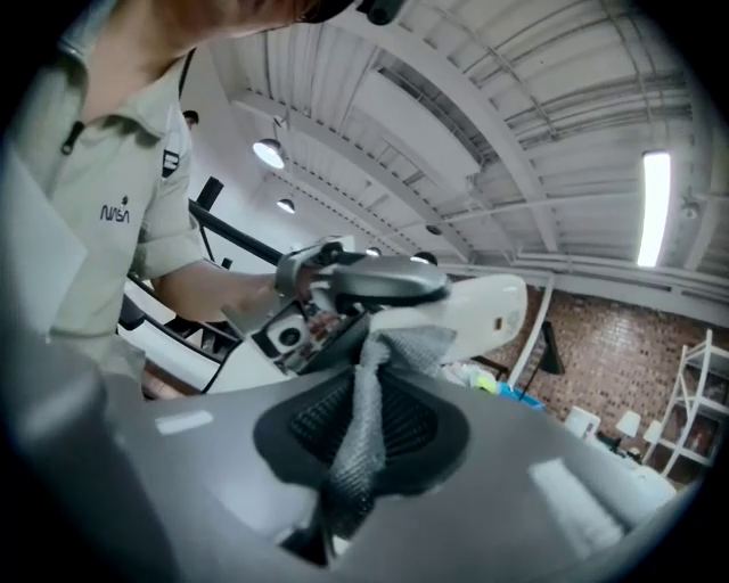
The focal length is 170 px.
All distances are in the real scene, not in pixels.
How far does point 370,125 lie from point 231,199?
4.880m

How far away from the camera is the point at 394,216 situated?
160.57 inches

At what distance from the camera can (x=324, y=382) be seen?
0.256 feet

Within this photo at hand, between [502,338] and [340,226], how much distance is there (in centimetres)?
604.6

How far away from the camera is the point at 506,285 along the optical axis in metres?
0.088

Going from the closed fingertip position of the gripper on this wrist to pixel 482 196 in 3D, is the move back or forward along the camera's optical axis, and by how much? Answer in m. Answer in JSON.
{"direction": "forward", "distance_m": 1.786}

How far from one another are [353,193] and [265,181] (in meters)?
3.147

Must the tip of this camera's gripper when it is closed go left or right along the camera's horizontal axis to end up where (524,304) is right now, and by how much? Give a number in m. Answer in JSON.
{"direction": "right", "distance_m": 0.105}

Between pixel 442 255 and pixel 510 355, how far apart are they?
10.324ft

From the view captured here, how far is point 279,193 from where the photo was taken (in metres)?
4.779

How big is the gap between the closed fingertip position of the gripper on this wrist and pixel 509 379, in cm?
287.3

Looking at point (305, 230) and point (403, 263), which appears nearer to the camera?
point (403, 263)

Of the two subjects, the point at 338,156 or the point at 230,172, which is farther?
the point at 230,172

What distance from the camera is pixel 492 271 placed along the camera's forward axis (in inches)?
112.44

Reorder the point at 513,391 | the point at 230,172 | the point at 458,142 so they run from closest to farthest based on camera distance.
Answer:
the point at 513,391, the point at 458,142, the point at 230,172

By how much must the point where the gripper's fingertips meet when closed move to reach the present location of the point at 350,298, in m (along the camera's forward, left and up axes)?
(0.011, 0.005, 0.043)

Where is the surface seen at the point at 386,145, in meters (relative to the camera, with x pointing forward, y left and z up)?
(2.070, -0.280, 2.004)

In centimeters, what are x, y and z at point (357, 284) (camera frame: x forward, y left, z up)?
(10.9, 0.7, 0.0)

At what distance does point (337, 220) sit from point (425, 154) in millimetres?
4411

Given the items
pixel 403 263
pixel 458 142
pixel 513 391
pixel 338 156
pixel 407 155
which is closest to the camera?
pixel 403 263

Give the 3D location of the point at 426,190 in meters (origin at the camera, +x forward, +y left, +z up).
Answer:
(2.613, -1.004, 1.580)

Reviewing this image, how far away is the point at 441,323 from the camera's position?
89mm

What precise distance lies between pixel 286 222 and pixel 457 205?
4.900m

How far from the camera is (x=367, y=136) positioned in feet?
6.684

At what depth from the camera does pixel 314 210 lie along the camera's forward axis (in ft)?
17.441

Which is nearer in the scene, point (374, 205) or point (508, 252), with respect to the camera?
point (508, 252)

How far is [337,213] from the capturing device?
18.268ft
